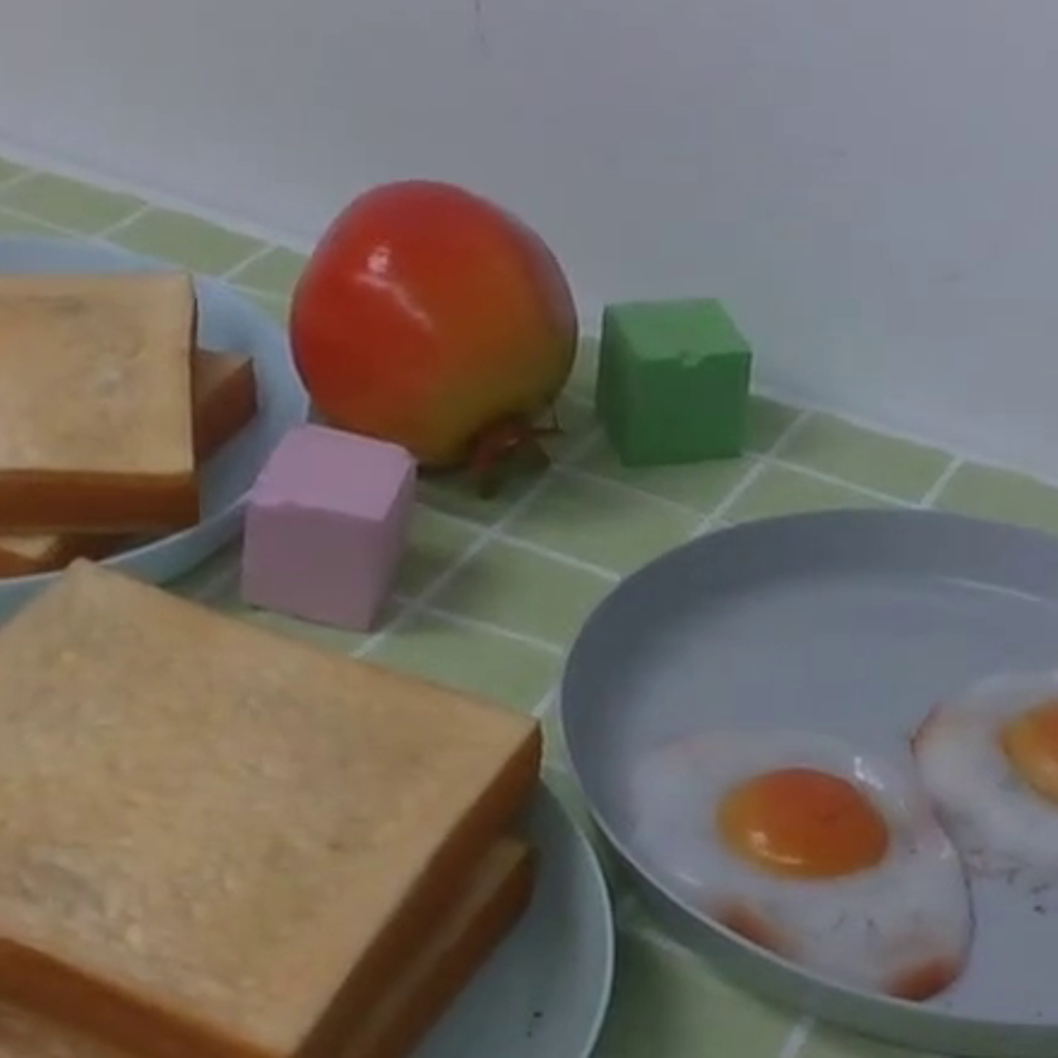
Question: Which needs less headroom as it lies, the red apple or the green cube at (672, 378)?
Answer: green cube

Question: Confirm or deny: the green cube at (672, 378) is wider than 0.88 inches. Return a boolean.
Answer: true

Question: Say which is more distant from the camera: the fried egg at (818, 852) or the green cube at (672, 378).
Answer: green cube

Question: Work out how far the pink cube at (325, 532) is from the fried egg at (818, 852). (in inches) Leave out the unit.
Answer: 5.8

